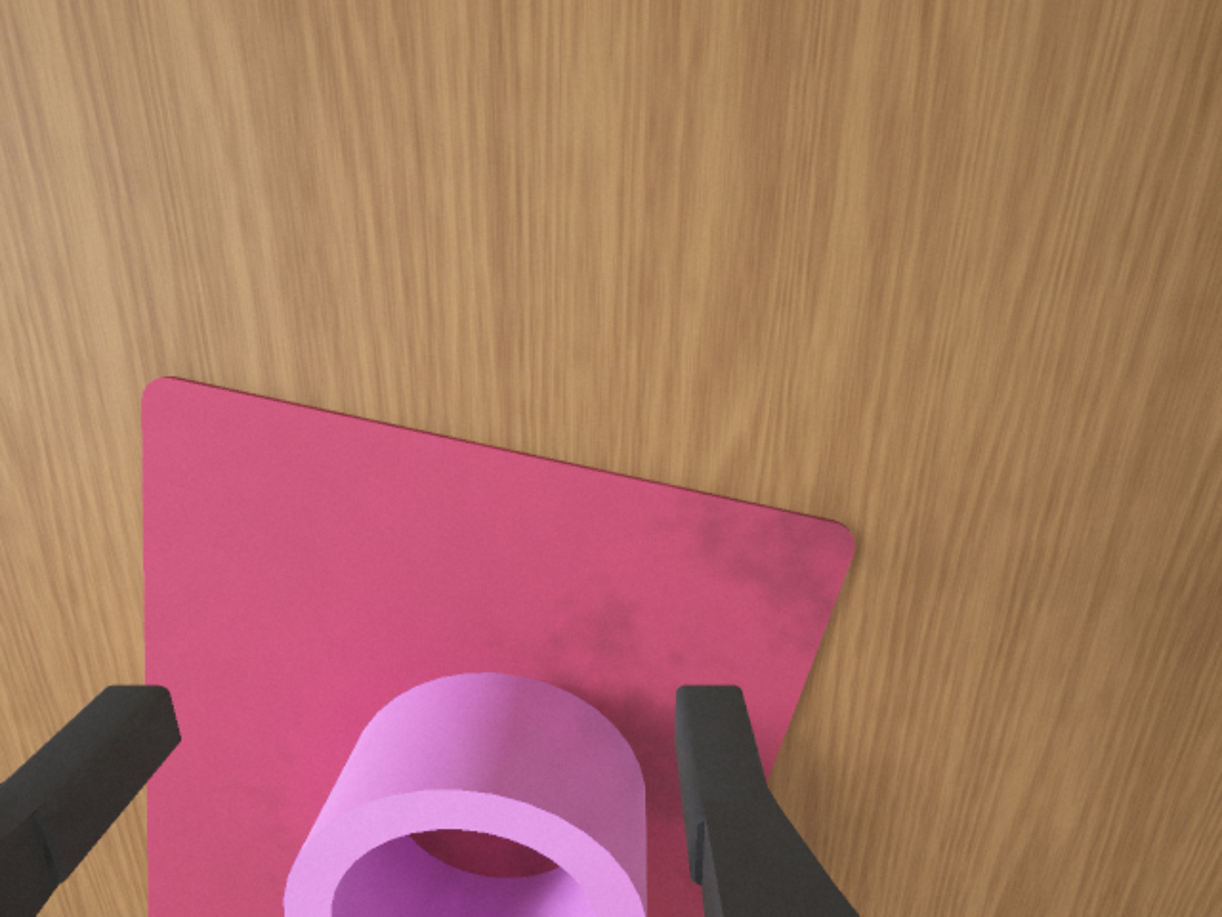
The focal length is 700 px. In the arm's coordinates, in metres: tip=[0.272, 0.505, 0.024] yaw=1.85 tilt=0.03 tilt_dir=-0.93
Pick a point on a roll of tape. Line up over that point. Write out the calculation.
Roll of tape: pixel (484, 780)
Spot straight below the gripper: (523, 481)
Error right in the image ~ -0.007 m
Error up in the image ~ -0.067 m
Image right, in the arm's axes = (cos(yaw), sin(yaw)) = (cos(1.85), sin(1.85)) = (-0.276, 0.961)
Image up, in the arm's axes = (-sin(yaw), cos(yaw)) = (-0.961, -0.276)
Move = error right * image right + error up * image up = -0.007 * (-0.276, 0.961) + (-0.067) * (-0.961, -0.276) = (0.066, 0.012) m
New position = tip + move = (0.272, 0.505) + (0.066, 0.012) = (0.338, 0.517) m
Distance to move = sqrt(0.066**2 + 0.012**2) = 0.067 m
Lined up already (within 0.02 m)? 0.067 >= 0.02, so no
